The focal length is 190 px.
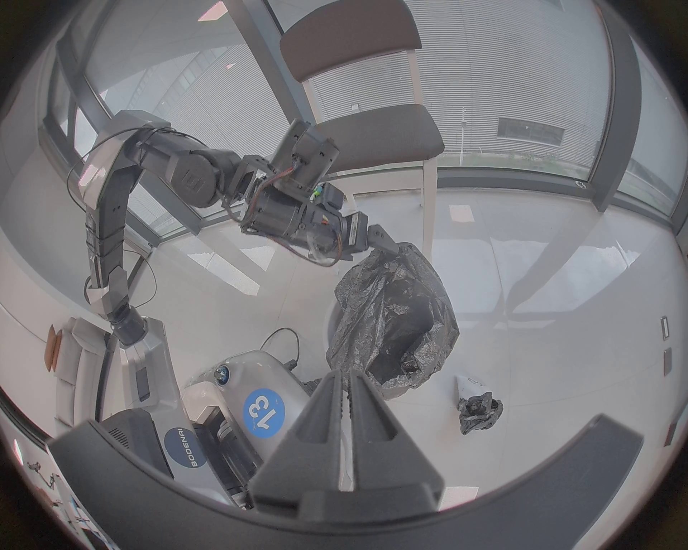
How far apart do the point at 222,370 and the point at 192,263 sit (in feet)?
4.303

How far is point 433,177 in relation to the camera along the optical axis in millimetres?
291

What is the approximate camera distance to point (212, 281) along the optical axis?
100.3 centimetres

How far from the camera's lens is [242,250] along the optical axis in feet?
3.406

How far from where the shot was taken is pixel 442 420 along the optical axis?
379 millimetres

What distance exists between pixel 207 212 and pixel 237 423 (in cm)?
176.5

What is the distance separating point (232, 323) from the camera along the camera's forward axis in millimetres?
777

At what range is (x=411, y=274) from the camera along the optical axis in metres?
0.342

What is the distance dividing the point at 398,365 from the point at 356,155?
0.388 meters

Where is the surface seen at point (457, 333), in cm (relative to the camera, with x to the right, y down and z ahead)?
(22.5, 11.3, 31.9)

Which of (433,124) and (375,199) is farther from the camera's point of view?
(375,199)

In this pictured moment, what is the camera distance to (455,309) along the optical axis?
1.691ft

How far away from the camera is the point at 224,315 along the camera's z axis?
2.695 feet

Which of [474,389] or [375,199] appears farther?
[375,199]

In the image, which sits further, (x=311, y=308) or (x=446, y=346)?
(x=311, y=308)

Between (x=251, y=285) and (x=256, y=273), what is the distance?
0.068 metres

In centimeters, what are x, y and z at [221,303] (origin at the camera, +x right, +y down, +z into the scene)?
(-64.8, 14.7, 87.4)

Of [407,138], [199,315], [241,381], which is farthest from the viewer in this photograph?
[199,315]

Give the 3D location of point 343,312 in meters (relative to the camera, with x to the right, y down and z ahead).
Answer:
(0.002, 0.078, 0.391)

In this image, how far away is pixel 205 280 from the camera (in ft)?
3.395

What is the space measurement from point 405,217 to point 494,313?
50.6cm

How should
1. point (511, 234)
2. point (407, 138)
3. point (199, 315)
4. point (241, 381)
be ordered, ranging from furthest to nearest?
point (199, 315), point (511, 234), point (241, 381), point (407, 138)

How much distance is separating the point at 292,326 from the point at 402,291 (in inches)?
17.79
